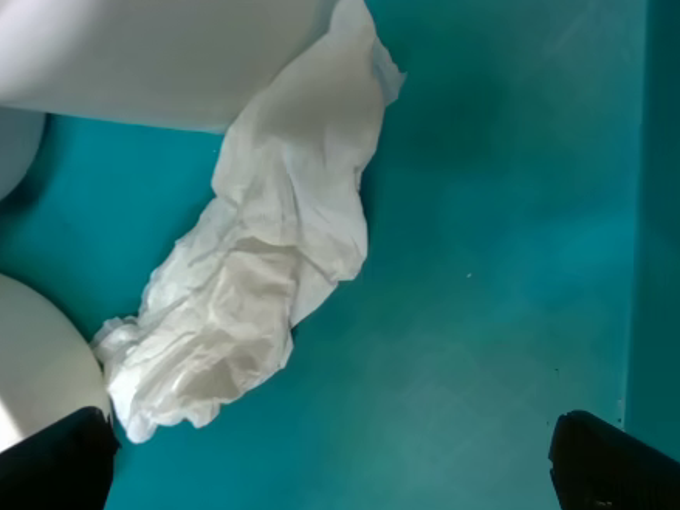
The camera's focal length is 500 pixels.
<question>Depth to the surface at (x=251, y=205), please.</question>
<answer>The surface at (x=251, y=205) has a depth from the camera of 13.1 centimeters.</answer>
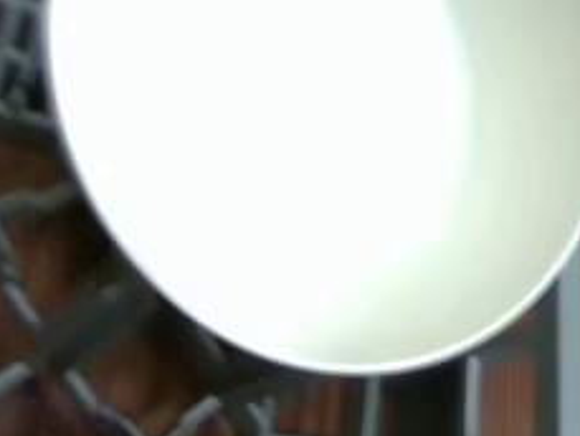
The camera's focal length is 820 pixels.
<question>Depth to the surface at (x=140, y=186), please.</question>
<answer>The surface at (x=140, y=186) has a depth from the camera of 14.8 centimeters.</answer>
